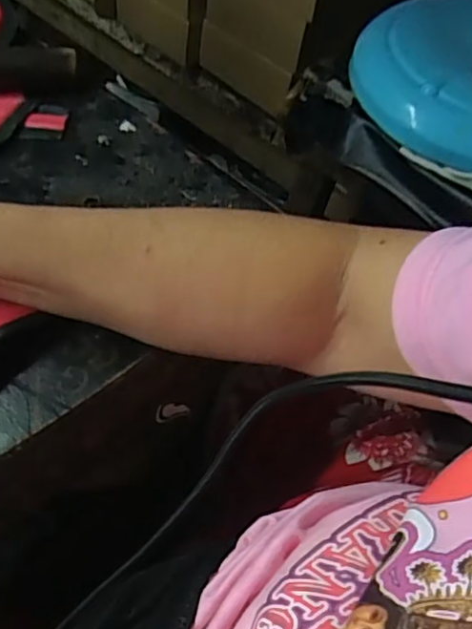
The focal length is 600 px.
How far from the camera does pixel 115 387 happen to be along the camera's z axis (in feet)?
1.111

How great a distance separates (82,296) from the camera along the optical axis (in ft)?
1.054

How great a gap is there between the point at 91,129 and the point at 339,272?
0.267 metres

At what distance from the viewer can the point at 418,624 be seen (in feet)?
0.669

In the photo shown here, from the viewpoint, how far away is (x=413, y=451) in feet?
1.629

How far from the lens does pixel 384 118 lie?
69.7cm

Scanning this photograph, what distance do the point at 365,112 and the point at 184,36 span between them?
1.577 ft

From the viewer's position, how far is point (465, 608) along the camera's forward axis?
0.679 ft

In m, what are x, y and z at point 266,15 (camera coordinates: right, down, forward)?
(0.031, -0.405, 0.972)

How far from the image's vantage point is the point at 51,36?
1341 millimetres

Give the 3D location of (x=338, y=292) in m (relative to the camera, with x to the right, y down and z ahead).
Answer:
(0.049, -0.007, 0.325)

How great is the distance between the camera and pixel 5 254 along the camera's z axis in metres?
0.310

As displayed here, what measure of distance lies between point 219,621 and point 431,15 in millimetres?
714

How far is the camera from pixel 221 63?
42.09 inches

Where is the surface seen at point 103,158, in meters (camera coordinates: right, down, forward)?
(-0.103, -0.109, 0.468)
